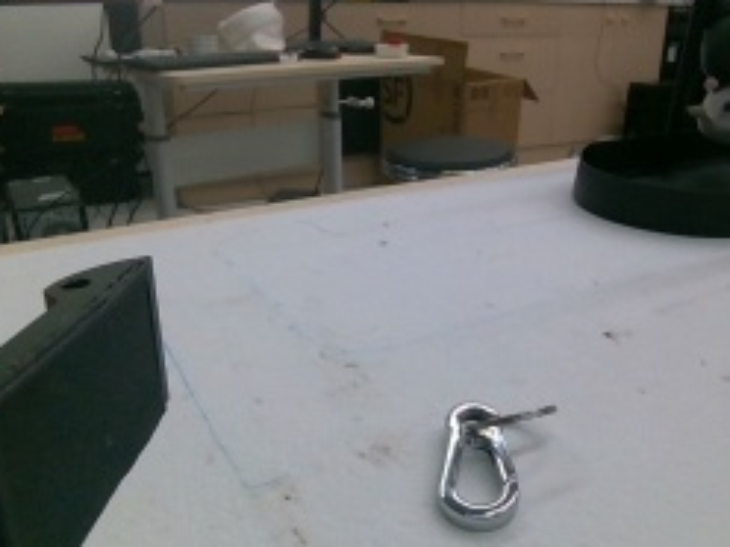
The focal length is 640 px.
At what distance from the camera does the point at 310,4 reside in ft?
6.698

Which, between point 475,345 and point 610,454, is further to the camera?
point 475,345

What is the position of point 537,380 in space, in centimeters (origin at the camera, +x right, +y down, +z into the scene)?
(6.8, 4.2, 24.9)

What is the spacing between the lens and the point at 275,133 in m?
2.269

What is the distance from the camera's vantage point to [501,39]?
2821 mm

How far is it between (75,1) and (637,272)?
160.5 centimetres

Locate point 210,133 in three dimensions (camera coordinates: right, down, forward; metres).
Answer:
(-0.522, -0.477, 2.186)

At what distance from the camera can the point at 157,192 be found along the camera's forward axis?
1899 millimetres

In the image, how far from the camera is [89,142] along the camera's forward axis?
8.282ft

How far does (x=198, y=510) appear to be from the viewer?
0.629 ft

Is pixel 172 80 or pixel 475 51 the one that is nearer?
pixel 172 80

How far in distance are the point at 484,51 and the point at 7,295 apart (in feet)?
9.048

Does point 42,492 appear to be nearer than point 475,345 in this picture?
Yes

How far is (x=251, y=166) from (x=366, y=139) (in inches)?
21.65

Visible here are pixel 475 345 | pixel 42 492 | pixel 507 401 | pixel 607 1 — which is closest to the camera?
pixel 42 492

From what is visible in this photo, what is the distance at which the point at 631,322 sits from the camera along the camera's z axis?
29.4 centimetres

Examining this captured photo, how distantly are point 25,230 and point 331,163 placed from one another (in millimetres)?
972

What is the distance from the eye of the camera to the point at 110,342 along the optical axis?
3.06 inches

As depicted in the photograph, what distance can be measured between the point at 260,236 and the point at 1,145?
2.480 meters

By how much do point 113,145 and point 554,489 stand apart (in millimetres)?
2634

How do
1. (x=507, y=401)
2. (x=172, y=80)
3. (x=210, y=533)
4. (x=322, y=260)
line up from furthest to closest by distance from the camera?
1. (x=172, y=80)
2. (x=322, y=260)
3. (x=507, y=401)
4. (x=210, y=533)

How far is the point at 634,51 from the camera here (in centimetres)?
318.4

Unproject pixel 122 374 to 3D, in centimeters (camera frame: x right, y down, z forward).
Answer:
(-3.0, 1.2, 8.0)
